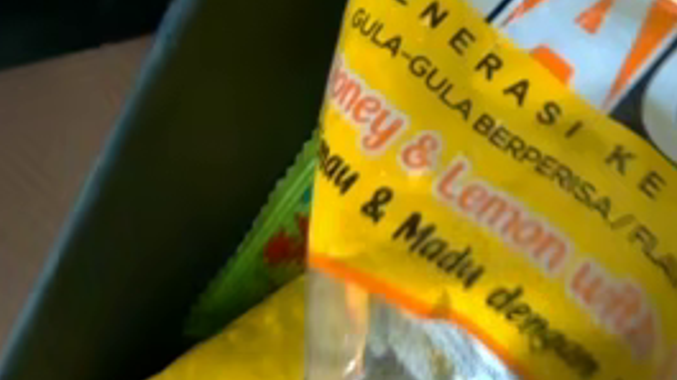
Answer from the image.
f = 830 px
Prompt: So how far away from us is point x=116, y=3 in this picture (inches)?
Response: approximately 5.5 inches

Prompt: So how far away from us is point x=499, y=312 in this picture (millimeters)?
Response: approximately 109 millimeters

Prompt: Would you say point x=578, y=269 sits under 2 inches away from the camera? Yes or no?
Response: no

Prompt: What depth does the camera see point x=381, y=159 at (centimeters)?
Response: approximately 11.3 centimeters

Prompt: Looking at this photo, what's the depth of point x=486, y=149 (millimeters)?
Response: approximately 107 millimeters

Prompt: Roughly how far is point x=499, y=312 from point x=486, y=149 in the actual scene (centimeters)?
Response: approximately 2.2 centimeters

